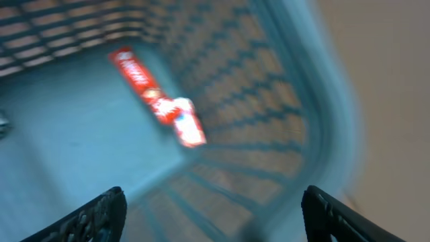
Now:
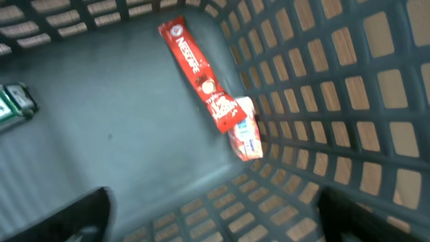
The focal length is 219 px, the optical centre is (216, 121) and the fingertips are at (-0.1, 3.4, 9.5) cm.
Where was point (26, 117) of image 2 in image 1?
[2, 134]
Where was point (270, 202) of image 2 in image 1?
[217, 176]
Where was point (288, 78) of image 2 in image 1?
[214, 75]
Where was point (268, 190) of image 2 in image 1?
[215, 168]
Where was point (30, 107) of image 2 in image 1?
[6, 126]
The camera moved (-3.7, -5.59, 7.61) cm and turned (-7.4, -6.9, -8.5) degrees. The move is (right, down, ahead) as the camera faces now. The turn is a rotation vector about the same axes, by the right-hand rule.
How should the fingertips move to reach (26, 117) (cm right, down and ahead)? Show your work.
In image 1: (2, 134)
Lens distortion: small
Corrected for the turn = (2, 134) rotated by (7.4, 6.9, 8.5) degrees = (49, 79)
Parallax in y = 79 - 117 = -38 px
Pixels from centre = 79 - 121 = -42 px
Depth = (focal length × move down - pixels from centre × move ahead) / parallax = (219 × (-5.59) - (-42) × 7.61) / (-38) = (-1224.21 - (-319.62)) / (-38) = -904.59 / (-38) = 23.8 cm
Right of the camera ≈ -20.9 cm
Down from the camera ≈ -0.5 cm
Offset = (right, down, depth) - fingertips = (-20.9, -0.5, 23.8) - (-0.1, 3.4, 9.5) = (-20.8, -3.9, 14.3) cm
Is that point where the fingertips would close? no
